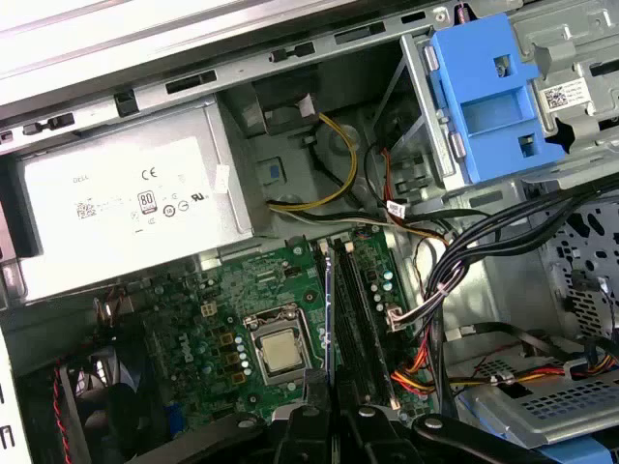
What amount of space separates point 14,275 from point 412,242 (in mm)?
276

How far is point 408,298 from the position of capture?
337 millimetres

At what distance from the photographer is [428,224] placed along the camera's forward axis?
0.980 feet

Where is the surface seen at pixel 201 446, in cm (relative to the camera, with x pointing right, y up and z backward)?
(-2.6, -5.1, -9.3)

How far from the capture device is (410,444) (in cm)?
9.0

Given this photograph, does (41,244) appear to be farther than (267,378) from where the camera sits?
No

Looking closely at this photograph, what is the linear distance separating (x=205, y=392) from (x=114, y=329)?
0.357 feet

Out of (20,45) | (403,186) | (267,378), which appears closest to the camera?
(20,45)

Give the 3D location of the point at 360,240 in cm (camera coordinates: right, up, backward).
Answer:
(4.8, -0.4, -34.7)

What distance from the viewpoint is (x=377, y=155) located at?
0.995ft

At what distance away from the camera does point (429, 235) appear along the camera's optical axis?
299 millimetres

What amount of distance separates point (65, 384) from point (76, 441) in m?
0.033

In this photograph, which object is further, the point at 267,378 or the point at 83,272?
the point at 267,378

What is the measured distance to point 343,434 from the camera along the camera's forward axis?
11.1 cm

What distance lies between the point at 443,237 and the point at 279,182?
0.472 feet

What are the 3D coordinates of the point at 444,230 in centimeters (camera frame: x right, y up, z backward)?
(10.7, 0.4, -30.0)

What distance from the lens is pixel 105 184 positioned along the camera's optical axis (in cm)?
19.6

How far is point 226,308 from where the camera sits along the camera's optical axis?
13.62 inches

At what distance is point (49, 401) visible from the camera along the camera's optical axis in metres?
0.213

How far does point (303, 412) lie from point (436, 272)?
0.202 meters

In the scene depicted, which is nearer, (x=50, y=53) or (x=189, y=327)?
(x=50, y=53)

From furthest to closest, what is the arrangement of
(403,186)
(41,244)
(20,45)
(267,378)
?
(267,378), (403,186), (41,244), (20,45)

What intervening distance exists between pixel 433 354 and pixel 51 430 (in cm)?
25.4
